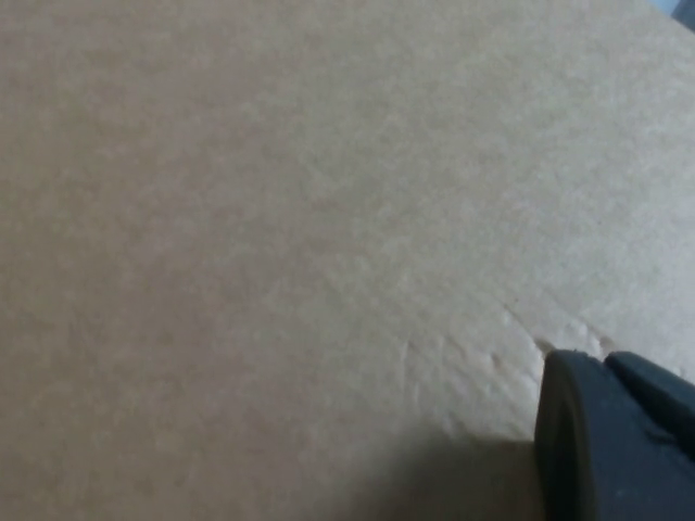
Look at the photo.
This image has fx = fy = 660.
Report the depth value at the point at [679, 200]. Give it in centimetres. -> 18.4 cm, roughly.
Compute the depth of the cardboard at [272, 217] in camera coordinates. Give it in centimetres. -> It's about 15.4 cm away.
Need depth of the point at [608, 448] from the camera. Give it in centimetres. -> Depth: 8.5 cm.
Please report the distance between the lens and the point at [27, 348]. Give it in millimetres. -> Estimated at 124 mm.
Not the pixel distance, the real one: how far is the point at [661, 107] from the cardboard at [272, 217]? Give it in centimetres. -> Roughly 13.5 cm in a straight line.
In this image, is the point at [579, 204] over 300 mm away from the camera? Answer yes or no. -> No
